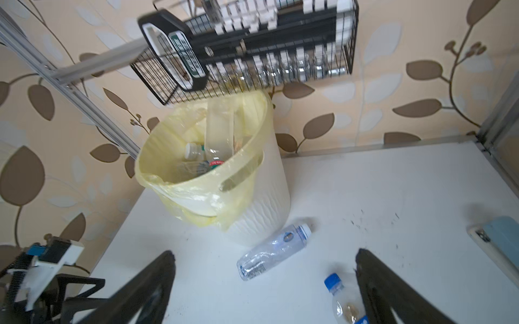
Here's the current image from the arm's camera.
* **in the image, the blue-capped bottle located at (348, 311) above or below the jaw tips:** Below.
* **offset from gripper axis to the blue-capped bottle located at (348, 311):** 159 mm to the right, 308 mm down.
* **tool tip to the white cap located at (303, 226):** 356 mm.
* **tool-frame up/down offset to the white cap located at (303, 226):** 234 mm down.
